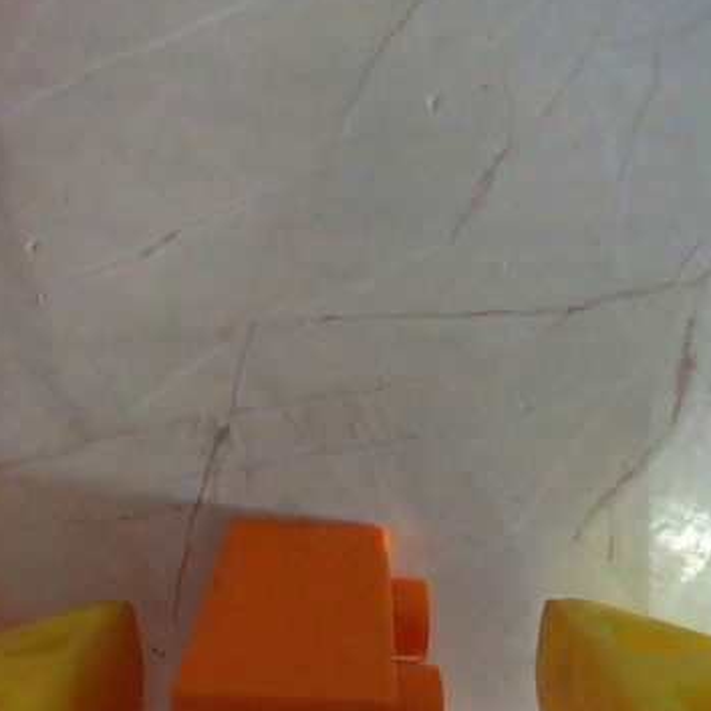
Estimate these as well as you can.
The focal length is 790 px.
Prompt: Need depth of the orange lego located at (305, 693) from the camera. A rough figure will do. Don't use digits.
Response: sixty-six millimetres

Prompt: My fingers vs the orange lego located at (305, 693): how far apart, left to right? A rough figure will do. Don't use digits.
Response: left: three millimetres

